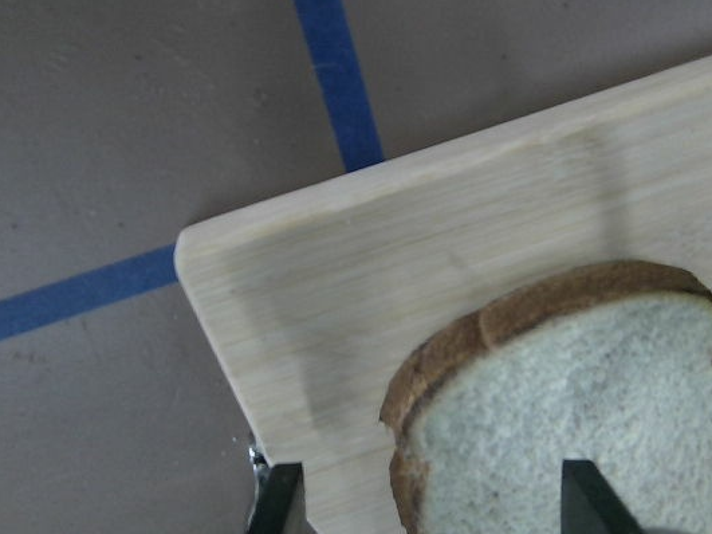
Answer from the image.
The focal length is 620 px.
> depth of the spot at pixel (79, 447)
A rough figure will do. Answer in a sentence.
From the lens, the spot at pixel (79, 447) is about 175 mm away.
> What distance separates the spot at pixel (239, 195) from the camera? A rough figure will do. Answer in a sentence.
The estimated depth of the spot at pixel (239, 195) from the camera is 149 mm.
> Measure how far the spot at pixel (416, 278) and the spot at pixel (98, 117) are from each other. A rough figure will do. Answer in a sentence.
Going straight from the spot at pixel (416, 278) to the spot at pixel (98, 117) covers 80 mm.
